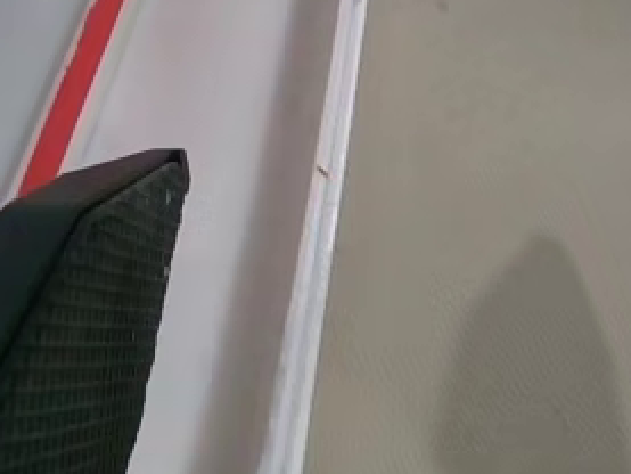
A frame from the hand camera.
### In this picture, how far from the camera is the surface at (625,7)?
0.165 metres

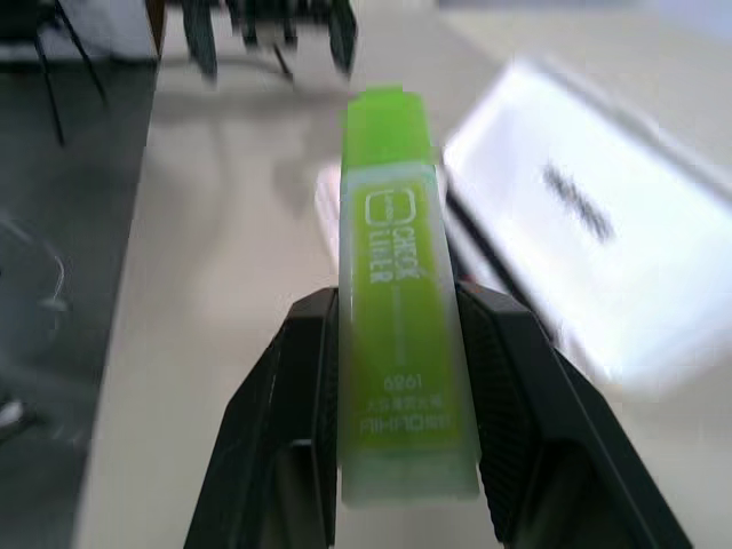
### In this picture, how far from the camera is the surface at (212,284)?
0.248 metres

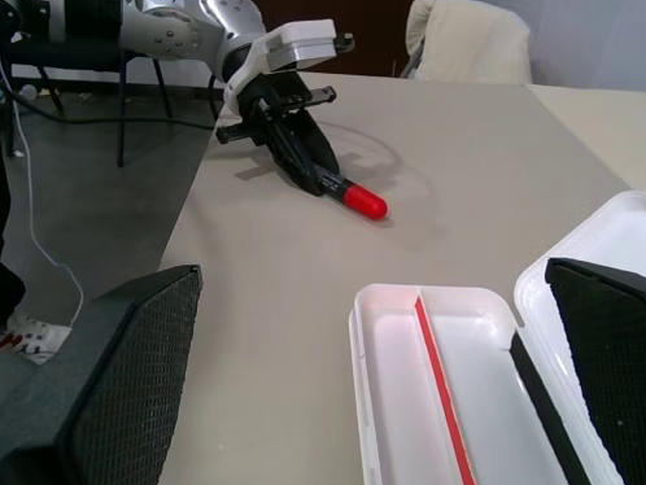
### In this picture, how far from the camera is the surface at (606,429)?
0.081 metres

